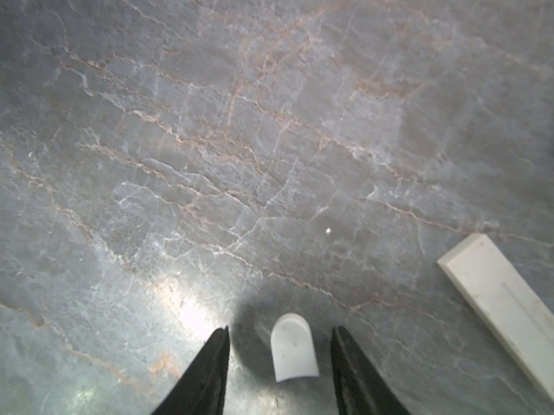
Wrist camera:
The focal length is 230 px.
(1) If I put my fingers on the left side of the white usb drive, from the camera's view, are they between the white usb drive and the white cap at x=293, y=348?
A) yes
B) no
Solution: A
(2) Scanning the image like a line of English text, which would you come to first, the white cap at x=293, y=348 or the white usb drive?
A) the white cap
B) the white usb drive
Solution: A
